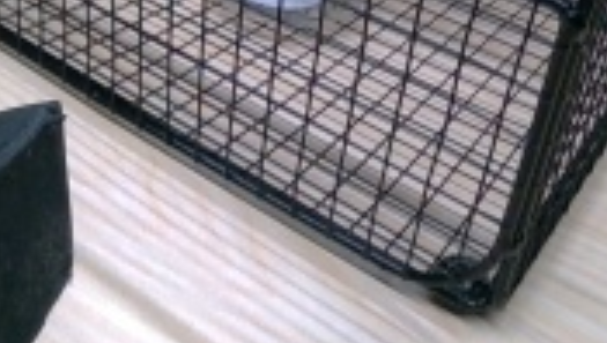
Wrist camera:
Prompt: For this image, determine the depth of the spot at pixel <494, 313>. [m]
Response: Around 0.222m

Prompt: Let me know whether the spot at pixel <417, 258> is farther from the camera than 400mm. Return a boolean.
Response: False

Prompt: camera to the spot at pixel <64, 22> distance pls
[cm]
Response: Around 30.9cm

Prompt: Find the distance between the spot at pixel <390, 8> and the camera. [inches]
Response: Around 13.2in

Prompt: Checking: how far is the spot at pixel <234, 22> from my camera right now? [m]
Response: Around 0.319m

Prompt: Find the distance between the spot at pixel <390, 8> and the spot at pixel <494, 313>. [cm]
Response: Around 16.3cm

